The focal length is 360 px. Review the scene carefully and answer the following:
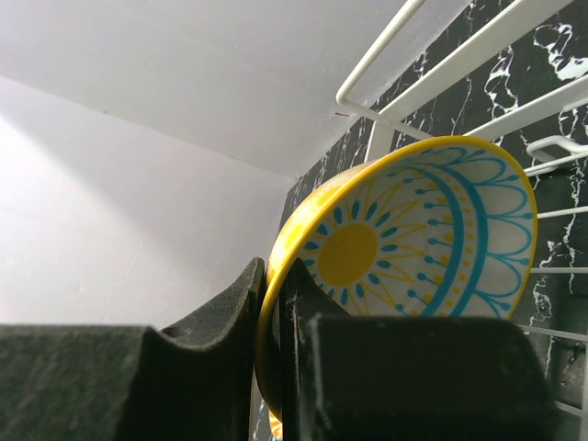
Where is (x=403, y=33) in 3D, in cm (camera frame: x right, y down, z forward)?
(13.9, -24.2, 45.5)

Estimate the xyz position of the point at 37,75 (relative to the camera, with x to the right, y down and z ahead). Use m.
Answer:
(-0.587, -0.337, 0.814)

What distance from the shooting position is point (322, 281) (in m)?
0.17

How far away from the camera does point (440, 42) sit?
0.42 meters

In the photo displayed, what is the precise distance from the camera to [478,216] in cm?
16.4

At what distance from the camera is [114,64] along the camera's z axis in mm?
696

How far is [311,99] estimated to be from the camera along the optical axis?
25.21 inches

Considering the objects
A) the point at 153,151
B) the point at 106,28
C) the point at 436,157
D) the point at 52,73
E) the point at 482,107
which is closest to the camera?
the point at 436,157

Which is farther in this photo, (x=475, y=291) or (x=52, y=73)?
(x=52, y=73)

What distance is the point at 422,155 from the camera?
0.14m

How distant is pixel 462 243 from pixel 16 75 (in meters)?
1.05

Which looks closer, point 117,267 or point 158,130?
point 117,267

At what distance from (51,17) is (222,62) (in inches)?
12.00

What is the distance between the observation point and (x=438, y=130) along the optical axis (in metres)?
0.36

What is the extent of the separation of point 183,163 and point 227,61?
394 mm

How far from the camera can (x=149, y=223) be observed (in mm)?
891

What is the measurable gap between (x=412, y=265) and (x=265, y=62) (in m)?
0.50
